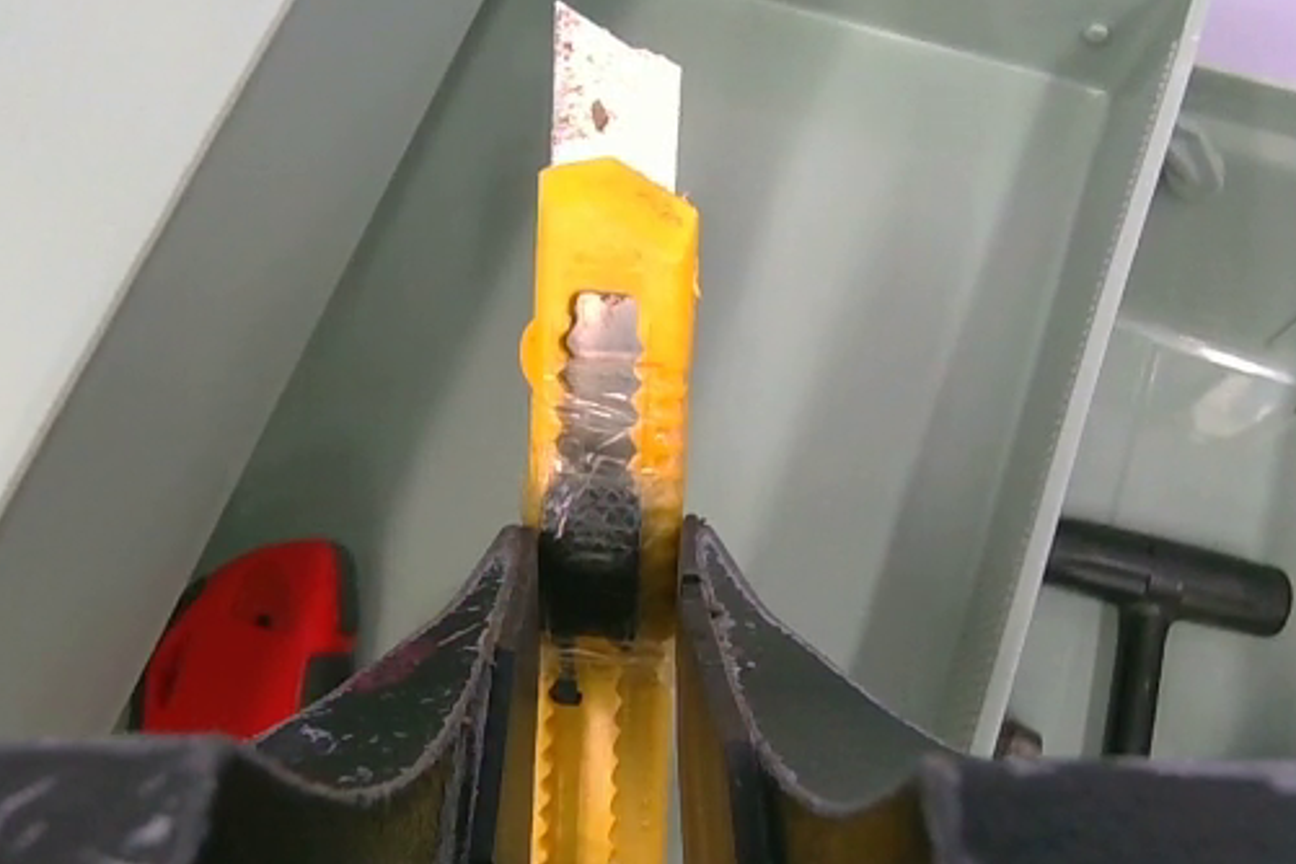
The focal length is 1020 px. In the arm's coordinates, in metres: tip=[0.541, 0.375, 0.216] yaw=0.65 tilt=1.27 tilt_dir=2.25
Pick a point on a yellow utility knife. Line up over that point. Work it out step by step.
Yellow utility knife: at (604, 433)
Spot straight below the gripper: (616, 549)
Offset right in the picture ≈ 0.001 m
Offset up in the picture ≈ 0.011 m
Picture right, in the arm's axes = (cos(yaw), sin(yaw)) = (cos(0.65), sin(0.65)) = (0.796, 0.605)
Picture up, in the arm's axes = (-sin(yaw), cos(yaw)) = (-0.605, 0.796)
Move = offset right * picture right + offset up * picture up = 0.001 * (0.796, 0.605) + 0.011 * (-0.605, 0.796) = (-0.006, 0.009) m
New position = tip + move = (0.541, 0.375) + (-0.006, 0.009) = (0.535, 0.384) m
Distance to move = sqrt((-0.006)^2 + 0.009^2) = 0.011 m
Lined up before moving (within 0.02 m)? 0.011 < 0.02, so yes
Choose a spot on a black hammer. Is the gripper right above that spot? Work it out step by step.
Black hammer: at (1173, 588)
Spot straight below the gripper: (616, 549)
Offset right in the picture ≈ 0.151 m
Offset up in the picture ≈ 0.028 m, ignoring height (the point only appears below the landing spot because of the viewpoint)
Picture right, in the arm's axes = (cos(yaw), sin(yaw)) = (cos(0.65), sin(0.65)) = (0.796, 0.605)
Picture up, in the arm's axes = (-sin(yaw), cos(yaw)) = (-0.605, 0.796)
Move = offset right * picture right + offset up * picture up = 0.151 * (0.796, 0.605) + 0.028 * (-0.605, 0.796) = (0.103, 0.114) m
New position = tip + move = (0.541, 0.375) + (0.103, 0.114) = (0.644, 0.489) m
Distance to move = sqrt(0.103^2 + 0.114^2) = 0.154 m
Lined up (within 0.02 m)? 0.154 >= 0.02, so no
